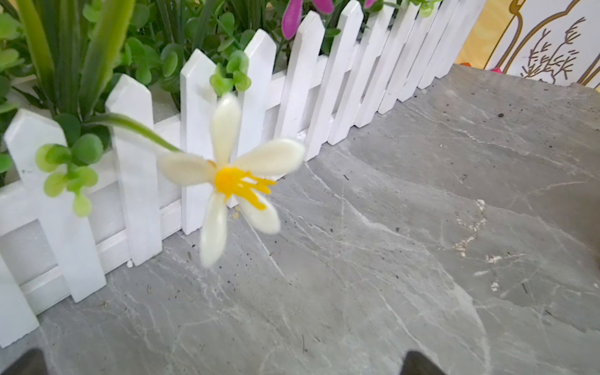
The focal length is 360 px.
Which one is more in the foreground, the surface at (504, 229) or the surface at (193, 60)? Use a full sentence.
Of the surface at (504, 229) and the surface at (193, 60), the shallower in depth is the surface at (193, 60).

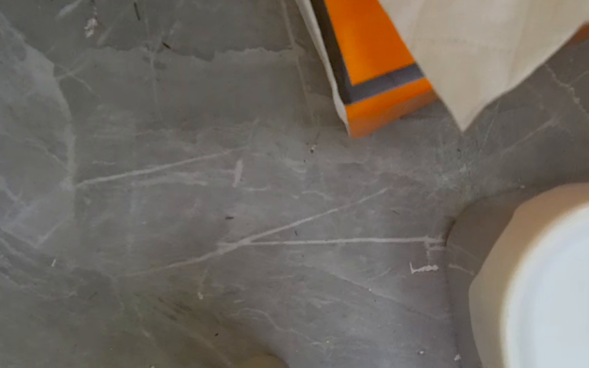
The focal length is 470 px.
Which one is more in the foreground, the surface at (203, 300) or the orange tissue pack at (364, 23)? Use a full sentence.
Of the surface at (203, 300) and the orange tissue pack at (364, 23), the shallower in depth is the orange tissue pack at (364, 23).

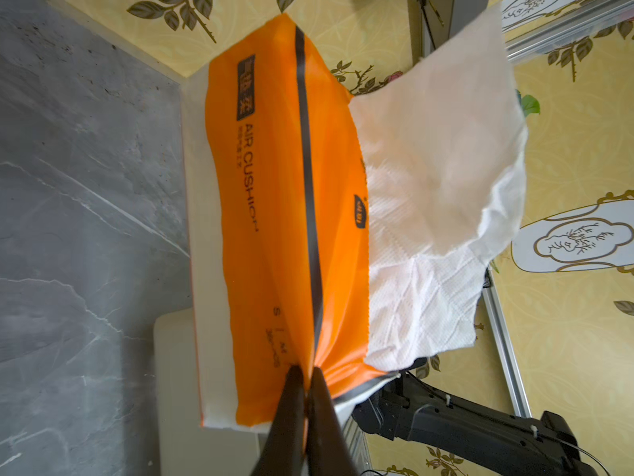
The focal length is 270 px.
Which one is more in the foreground, the surface at (598, 22) or the surface at (104, 141)? Use a full sentence.
Of the surface at (598, 22) and the surface at (104, 141), the shallower in depth is the surface at (104, 141).

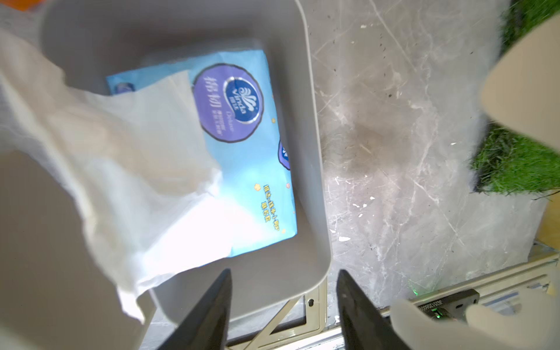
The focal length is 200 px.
Which one is more in the foreground, the surface at (352, 238) or the blue pack at (242, 169)? Use a full sentence.
Of the surface at (352, 238) and the blue pack at (242, 169), the shallower in depth is the blue pack at (242, 169).

